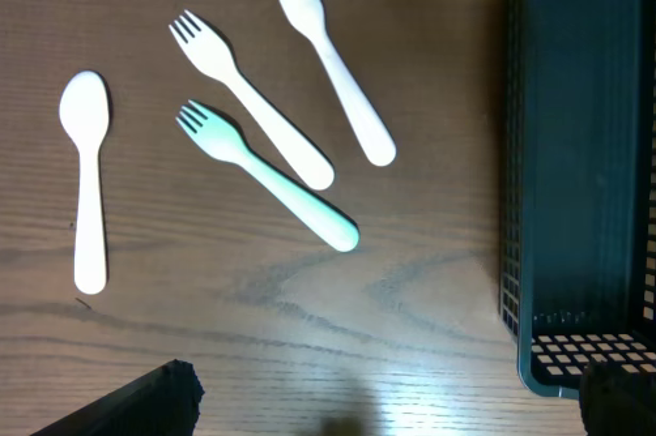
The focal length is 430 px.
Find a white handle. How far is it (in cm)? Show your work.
Position in the image: (310, 163)
Edge pixels: (226, 80), (330, 185)
Size in the image = √((330 − 226)² + (185 − 80)²) = 148 px
Actual size ≈ 10.5 cm
Depth = focal length × actual size ÷ size in the image = 430 × 10.5 ÷ 148 = 30.5 cm
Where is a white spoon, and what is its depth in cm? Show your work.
Position in the image: (84, 105)
Edge pixels: (80, 74), (100, 289)
Size in the image = √((100 − 80)² + (289 − 74)²) = 216 px
Actual size ≈ 15.6 cm
Depth = focal length × actual size ÷ size in the image = 430 × 15.6 ÷ 216 = 31.1 cm
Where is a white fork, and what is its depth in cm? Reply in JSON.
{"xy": [205, 50], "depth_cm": 29.7}
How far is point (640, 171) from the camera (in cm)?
31.0
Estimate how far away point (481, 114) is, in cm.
31.3
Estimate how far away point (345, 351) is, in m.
0.325
